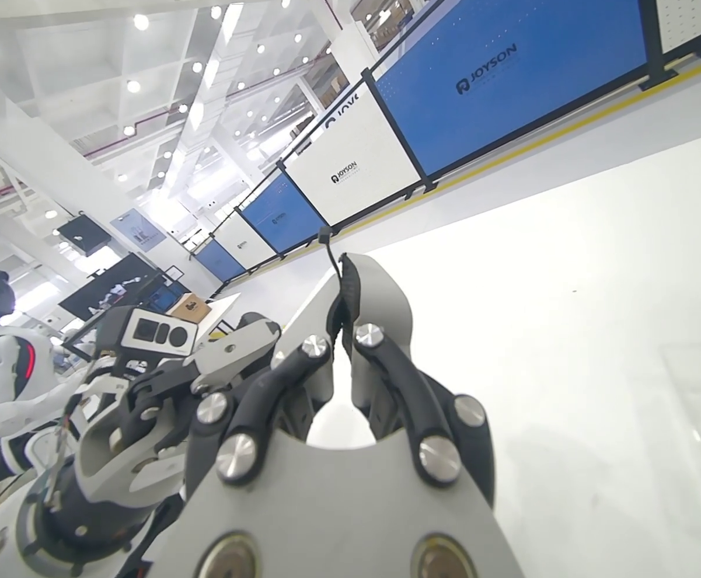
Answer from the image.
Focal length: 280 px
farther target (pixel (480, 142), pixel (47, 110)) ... Pixel (47, 110).
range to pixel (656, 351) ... 0.20m.
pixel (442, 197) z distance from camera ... 2.04m.
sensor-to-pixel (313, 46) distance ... 6.13m.
